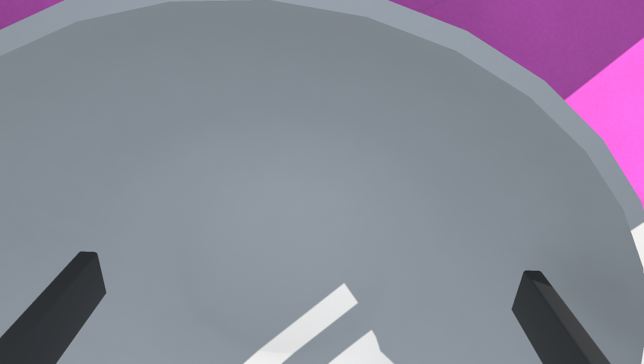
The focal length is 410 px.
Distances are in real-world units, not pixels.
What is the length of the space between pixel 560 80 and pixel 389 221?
6.0cm

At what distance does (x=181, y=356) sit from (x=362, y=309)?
0.065 metres

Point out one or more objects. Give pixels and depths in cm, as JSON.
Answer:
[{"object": "bowl", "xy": [303, 186], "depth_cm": 11.8}]

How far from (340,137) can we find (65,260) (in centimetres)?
8.4

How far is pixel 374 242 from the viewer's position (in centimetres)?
12.6

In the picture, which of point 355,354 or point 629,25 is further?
point 355,354

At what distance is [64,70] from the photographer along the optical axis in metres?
0.074

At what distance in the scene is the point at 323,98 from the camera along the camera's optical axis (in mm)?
96

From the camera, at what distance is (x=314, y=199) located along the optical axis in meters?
0.120

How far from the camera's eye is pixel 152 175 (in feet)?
0.371

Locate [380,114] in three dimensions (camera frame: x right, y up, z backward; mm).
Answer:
(14, 16, -97)

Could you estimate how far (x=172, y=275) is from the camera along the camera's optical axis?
0.131m

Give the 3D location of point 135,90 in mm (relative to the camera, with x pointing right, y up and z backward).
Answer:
(-40, 20, -88)

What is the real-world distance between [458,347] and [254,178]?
82mm

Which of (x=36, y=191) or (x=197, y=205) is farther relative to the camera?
(x=197, y=205)

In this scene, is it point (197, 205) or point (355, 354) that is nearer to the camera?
point (197, 205)

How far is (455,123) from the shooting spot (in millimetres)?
88

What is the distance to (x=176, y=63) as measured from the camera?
8.3cm
